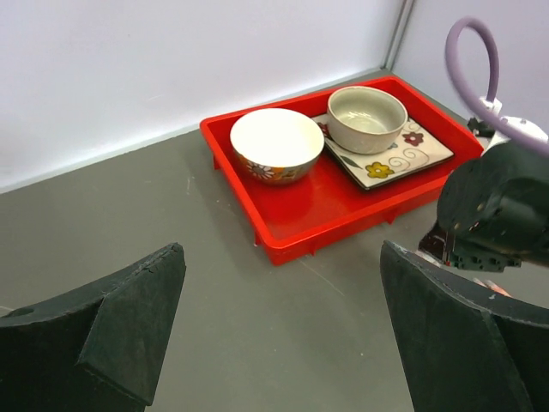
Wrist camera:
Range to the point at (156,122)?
66.5cm
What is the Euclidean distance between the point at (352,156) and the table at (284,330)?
32.9cm
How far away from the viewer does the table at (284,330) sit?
43.1cm
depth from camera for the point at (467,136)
59.0cm
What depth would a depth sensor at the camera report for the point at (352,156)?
60.4cm
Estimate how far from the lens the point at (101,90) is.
56.5cm
